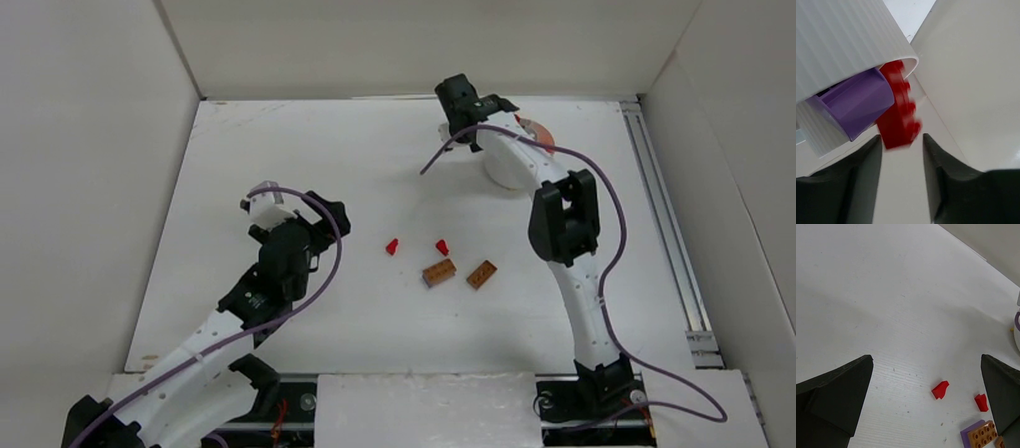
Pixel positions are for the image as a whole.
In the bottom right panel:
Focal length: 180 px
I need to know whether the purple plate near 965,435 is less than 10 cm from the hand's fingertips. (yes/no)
No.
